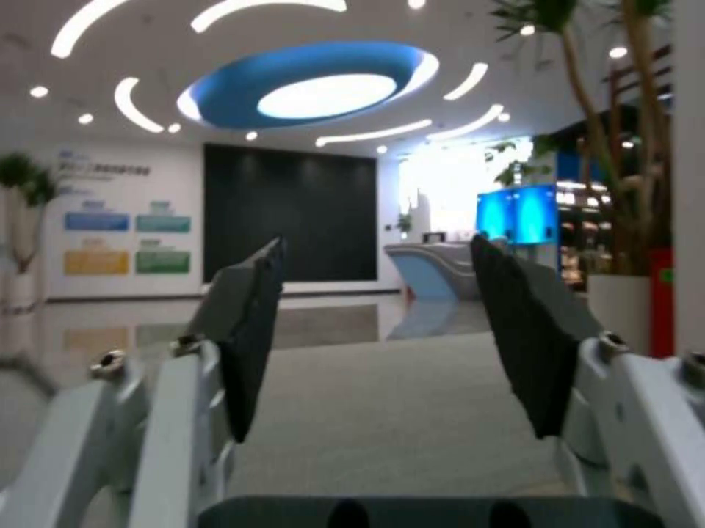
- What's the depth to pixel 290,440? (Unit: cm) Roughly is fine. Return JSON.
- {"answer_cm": 145}
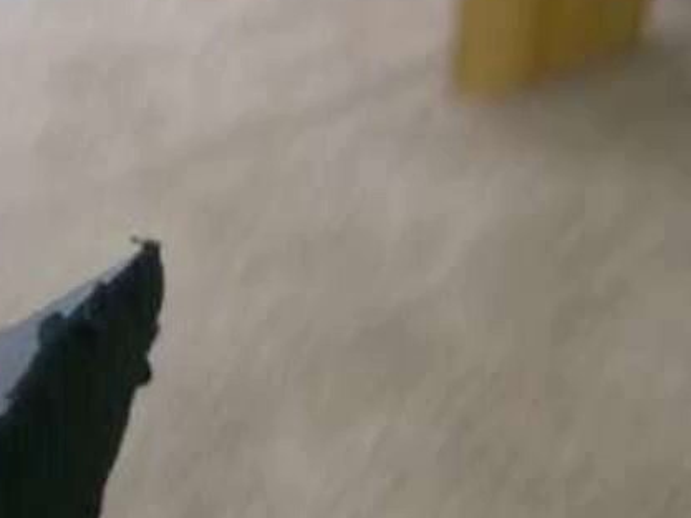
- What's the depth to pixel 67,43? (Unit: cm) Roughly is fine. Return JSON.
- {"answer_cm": 101}
